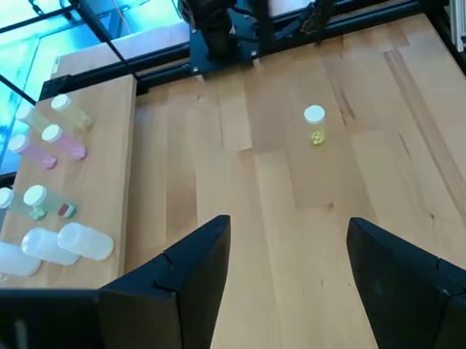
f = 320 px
camera depth of the yellowish bottle at (314, 111): 17.2 inches
L/R of the cap at (3, 195) w.r.t. gripper: left
the yellowish bottle at (314, 111) sideways distance from gripper: right: 2.4 inches
